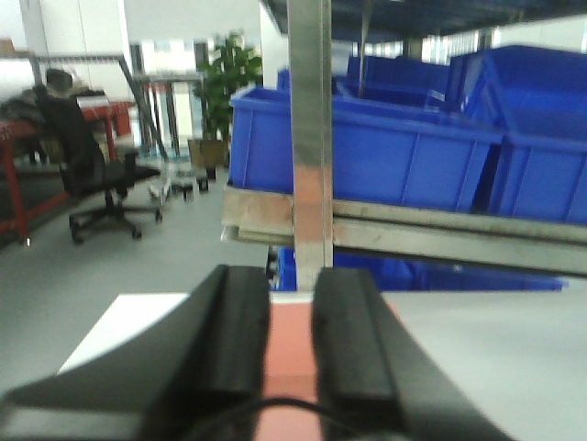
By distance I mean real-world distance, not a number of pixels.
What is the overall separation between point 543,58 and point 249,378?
1.19m

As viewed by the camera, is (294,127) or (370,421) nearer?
(370,421)

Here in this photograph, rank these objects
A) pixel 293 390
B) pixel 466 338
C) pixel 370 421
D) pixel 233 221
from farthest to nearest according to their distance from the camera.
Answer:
pixel 233 221, pixel 466 338, pixel 293 390, pixel 370 421

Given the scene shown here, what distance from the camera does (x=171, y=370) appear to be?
0.07m

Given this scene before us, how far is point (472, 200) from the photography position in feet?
2.70

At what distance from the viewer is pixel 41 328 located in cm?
223.3

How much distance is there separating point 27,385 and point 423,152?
791 millimetres

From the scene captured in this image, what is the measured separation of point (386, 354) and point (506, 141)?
816mm

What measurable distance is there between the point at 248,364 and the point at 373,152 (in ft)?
2.39

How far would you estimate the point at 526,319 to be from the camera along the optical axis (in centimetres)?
74.4

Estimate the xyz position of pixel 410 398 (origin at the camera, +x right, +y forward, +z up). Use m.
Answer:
(0.019, 0.066, -0.029)

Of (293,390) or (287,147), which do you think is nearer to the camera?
(293,390)

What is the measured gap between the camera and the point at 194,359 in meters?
0.07

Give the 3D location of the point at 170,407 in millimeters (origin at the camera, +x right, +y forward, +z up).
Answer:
(-16, 63, -29)

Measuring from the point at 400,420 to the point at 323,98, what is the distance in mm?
661

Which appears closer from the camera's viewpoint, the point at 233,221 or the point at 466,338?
the point at 466,338

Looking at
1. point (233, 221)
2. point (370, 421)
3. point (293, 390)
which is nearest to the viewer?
point (370, 421)

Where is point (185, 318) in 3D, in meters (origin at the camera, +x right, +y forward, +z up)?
(-0.019, 0.086, -0.023)

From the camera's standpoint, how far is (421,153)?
791mm

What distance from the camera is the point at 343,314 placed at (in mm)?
91

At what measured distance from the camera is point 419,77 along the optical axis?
1.43 metres

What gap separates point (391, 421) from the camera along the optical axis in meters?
0.06

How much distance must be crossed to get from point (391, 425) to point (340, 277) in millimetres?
42
